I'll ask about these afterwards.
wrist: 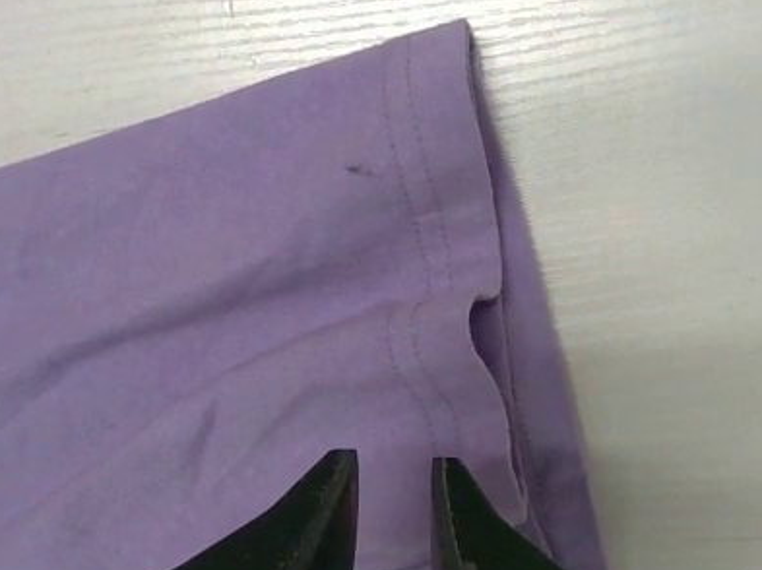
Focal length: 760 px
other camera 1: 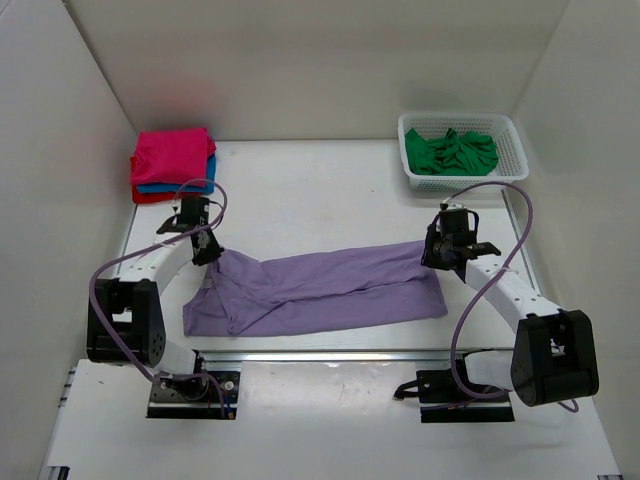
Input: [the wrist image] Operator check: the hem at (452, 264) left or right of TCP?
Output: right
